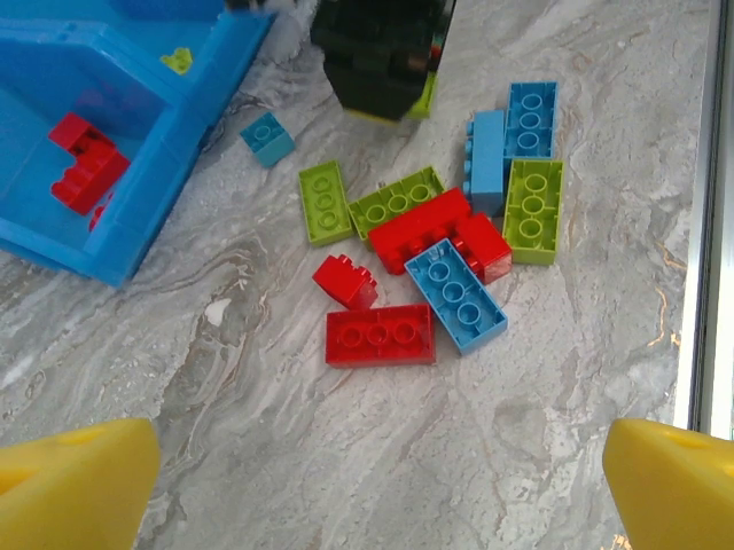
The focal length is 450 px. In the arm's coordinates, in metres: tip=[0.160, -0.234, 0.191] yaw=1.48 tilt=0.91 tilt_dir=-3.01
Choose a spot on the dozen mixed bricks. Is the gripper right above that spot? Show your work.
Dozen mixed bricks: at (436, 229)
Spot straight below the gripper: (467, 470)
Error right in the picture ≈ -0.004 m
Error up in the picture ≈ 0.136 m
Picture right, in the arm's axes = (cos(yaw), sin(yaw)) = (cos(1.48), sin(1.48)) = (0.091, 0.996)
Picture up, in the arm's axes = (-sin(yaw), cos(yaw)) = (-0.996, 0.091)
Move = error right × picture right + error up × picture up = -0.004 × (0.091, 0.996) + 0.136 × (-0.996, 0.091) = (-0.136, 0.008) m
New position = tip + move = (0.160, -0.234) + (-0.136, 0.008) = (0.024, -0.226) m
Distance to move = √((-0.136)² + 0.008²) = 0.136 m
Lined up (within 0.02 m)? 0.136 ≥ 0.02, so no
